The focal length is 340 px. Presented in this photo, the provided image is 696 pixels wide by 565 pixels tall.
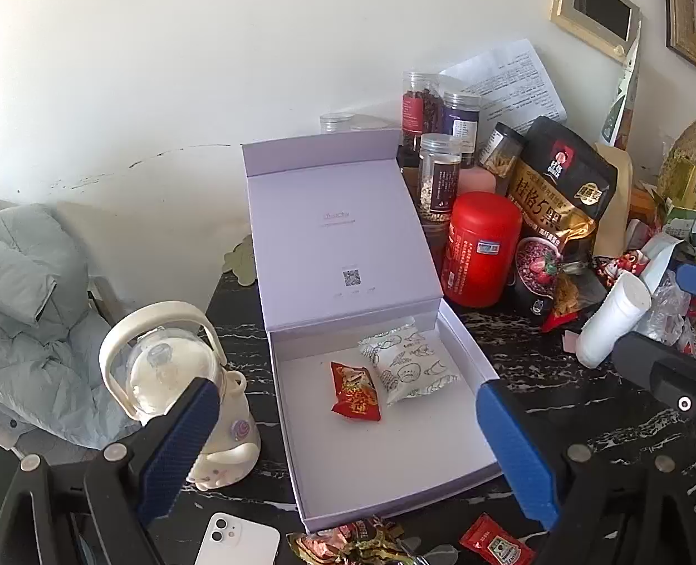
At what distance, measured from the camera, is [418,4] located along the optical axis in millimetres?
416

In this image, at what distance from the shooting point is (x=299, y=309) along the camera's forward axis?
39.8 centimetres

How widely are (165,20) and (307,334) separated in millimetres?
592

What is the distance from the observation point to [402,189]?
47.7 centimetres

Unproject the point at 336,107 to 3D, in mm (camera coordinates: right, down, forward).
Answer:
(-20, -300, 531)

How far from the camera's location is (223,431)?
0.779 feet

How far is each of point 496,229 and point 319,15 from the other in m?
0.437

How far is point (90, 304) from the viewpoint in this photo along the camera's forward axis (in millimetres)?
740

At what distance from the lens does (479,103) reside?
44.2 centimetres

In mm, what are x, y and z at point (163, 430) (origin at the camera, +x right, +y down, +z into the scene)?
(-50, 40, 76)

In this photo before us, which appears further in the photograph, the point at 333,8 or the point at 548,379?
the point at 333,8

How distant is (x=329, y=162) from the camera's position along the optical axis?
478mm

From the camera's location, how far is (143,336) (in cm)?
23.0

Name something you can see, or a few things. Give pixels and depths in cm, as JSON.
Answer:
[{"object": "black-gold snack bag", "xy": [555, 215], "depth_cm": 39.8}, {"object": "black marbled table", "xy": [572, 388], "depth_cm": 36.5}]

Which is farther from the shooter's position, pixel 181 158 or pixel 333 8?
pixel 181 158

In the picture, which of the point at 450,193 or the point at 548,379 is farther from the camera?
the point at 450,193

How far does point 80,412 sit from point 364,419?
0.605 meters

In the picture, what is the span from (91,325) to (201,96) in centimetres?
62.4
